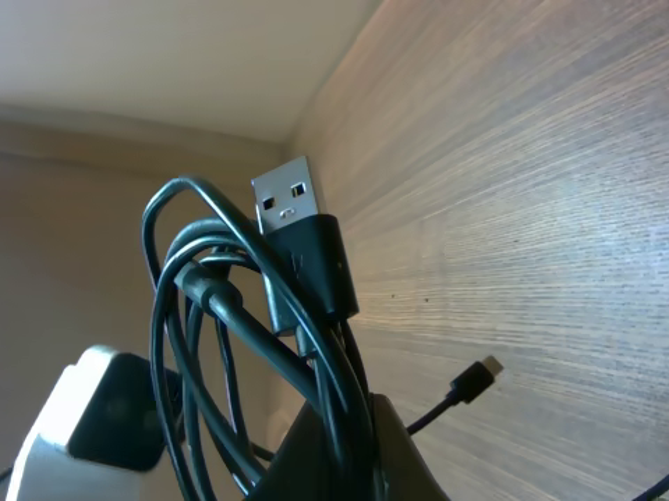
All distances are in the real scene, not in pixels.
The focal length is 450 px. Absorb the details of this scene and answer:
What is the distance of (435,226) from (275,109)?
0.553m

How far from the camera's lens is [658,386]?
195 mm

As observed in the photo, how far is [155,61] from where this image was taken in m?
0.709

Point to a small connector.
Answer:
(485, 369)

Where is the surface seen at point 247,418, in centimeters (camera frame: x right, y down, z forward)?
(-17.9, 34.8, 94.3)

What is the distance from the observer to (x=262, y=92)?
2.564 ft

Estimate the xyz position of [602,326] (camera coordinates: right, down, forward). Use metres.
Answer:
(0.137, 0.039, 0.224)

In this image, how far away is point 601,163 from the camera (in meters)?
0.231

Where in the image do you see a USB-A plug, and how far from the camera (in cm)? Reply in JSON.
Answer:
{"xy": [290, 195], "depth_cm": 10.3}

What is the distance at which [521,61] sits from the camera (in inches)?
11.58

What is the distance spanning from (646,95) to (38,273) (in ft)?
3.218

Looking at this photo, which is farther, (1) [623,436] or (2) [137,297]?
(2) [137,297]

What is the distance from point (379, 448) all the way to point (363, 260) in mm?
462

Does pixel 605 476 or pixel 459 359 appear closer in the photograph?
pixel 605 476

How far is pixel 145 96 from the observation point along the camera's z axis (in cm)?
81.3

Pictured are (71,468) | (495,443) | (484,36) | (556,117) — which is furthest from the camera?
(484,36)

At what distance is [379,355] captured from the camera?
46.5cm

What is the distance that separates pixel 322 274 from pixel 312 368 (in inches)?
0.73

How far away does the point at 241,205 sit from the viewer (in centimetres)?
96.5
